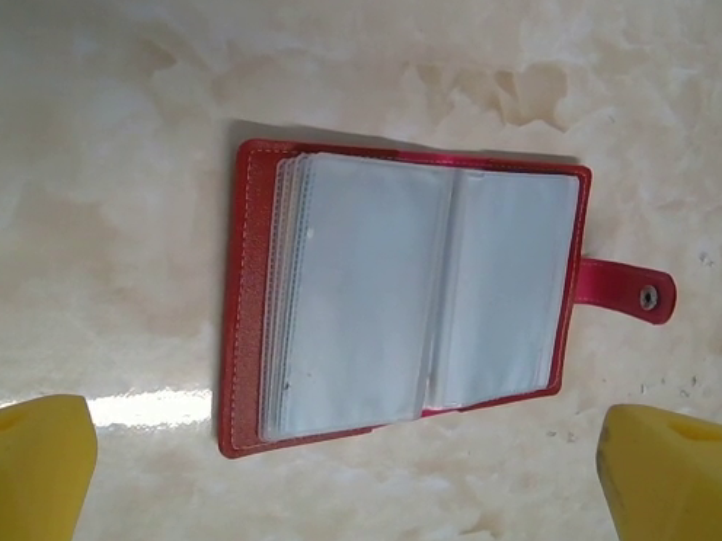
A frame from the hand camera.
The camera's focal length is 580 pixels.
check: width of the card holder located at (x=402, y=284) < 0.041 metres? True or false?
Answer: false
What's the z-distance of the card holder located at (x=402, y=284) from the camera?
Answer: Around 0.21 metres.
Give the 3D distance separating the red cover located at (x=635, y=291) and the card holder located at (x=402, y=284).
Answer: My estimate is 0.10 metres.
Guess how far the red cover located at (x=635, y=291) is from the lens.
Answer: Maybe 0.24 metres.
